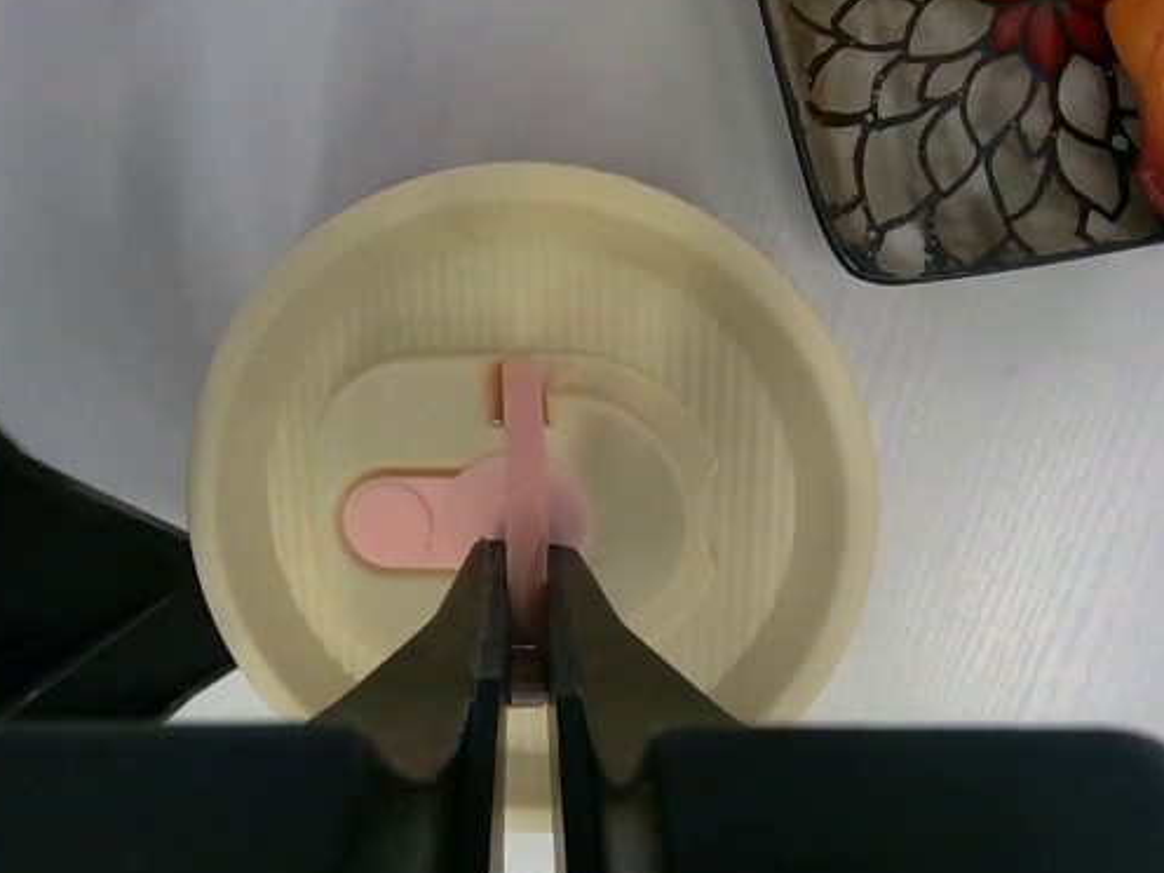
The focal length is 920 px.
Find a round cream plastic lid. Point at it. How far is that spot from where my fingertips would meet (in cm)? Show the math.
Where the fingertips would meet: pixel (528, 569), depth ≈ 14.9 cm
Round cream plastic lid: pixel (705, 414), depth ≈ 14.9 cm
Ahead = object depth - fingertip depth = 14.9 - 14.9 = 0.0 cm
Right of the fingertips ≈ 2.9 cm
Down from the fingertips ≈ -2.5 cm
Total distance = √(ahead² + right² + down²) = √(0.0² + 2.9² + (-2.5)²) = 3.8 cm
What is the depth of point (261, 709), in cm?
23.5
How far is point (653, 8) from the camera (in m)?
0.189
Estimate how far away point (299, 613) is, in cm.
16.4
